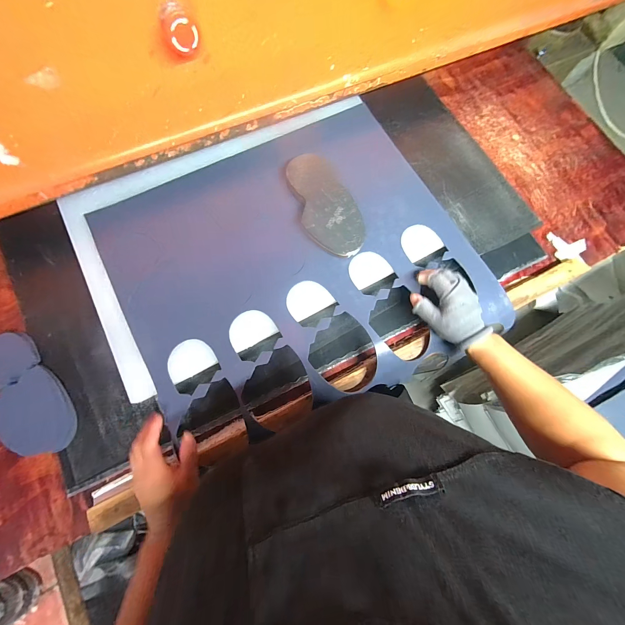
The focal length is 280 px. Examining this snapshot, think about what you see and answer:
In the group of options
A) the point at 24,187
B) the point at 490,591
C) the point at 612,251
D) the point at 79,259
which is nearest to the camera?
the point at 490,591

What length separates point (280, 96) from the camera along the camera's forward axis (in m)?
0.45

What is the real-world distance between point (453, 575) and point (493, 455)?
0.250 ft

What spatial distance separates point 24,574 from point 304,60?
1.05 metres

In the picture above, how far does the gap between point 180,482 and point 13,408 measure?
0.30 metres

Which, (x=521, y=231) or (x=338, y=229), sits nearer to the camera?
(x=338, y=229)

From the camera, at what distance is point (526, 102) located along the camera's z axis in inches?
24.25

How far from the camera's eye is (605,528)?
0.14 metres

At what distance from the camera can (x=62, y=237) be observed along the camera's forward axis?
1.539 feet

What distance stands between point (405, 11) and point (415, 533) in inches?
25.86

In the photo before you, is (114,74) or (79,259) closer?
(114,74)

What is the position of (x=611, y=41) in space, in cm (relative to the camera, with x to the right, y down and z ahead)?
(75.6, -68.5, 69.9)

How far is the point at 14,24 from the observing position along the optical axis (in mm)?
275

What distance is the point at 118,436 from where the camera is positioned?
0.42m

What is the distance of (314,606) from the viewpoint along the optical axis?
0.15m

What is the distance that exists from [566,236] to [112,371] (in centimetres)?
83.4

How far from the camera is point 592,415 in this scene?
1.037 ft

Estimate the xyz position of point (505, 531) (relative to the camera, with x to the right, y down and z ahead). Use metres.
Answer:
(0.107, 0.122, 0.154)

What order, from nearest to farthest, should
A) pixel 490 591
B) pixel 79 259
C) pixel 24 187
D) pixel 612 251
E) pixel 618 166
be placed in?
pixel 490 591 → pixel 24 187 → pixel 79 259 → pixel 612 251 → pixel 618 166

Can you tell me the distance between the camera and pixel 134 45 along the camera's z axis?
1.076ft

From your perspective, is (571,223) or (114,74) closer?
(114,74)

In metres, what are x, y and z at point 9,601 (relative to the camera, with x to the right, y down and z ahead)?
(-0.566, 0.541, 0.518)

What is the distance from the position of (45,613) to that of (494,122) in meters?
1.35
